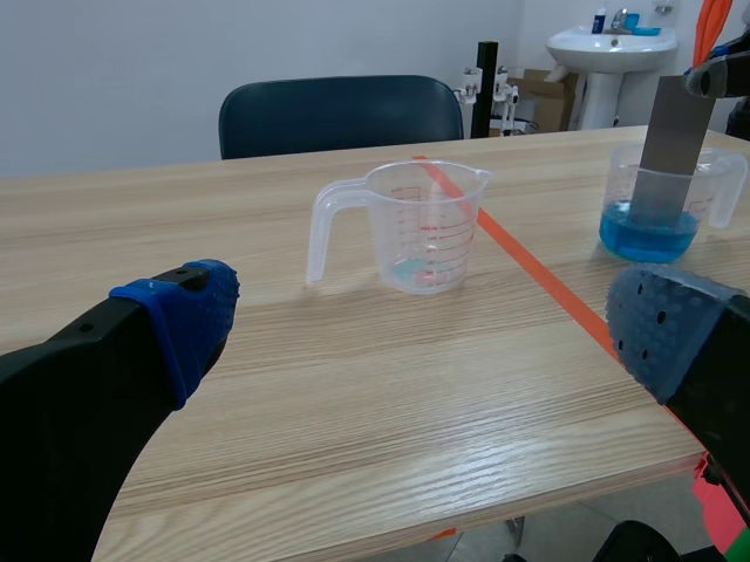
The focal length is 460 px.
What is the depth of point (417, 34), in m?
1.92
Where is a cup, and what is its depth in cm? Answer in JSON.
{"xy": [416, 226], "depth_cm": 32.4}
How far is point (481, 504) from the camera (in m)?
0.22
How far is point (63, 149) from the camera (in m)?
1.55
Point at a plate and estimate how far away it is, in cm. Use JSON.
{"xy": [673, 146], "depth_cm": 36.8}
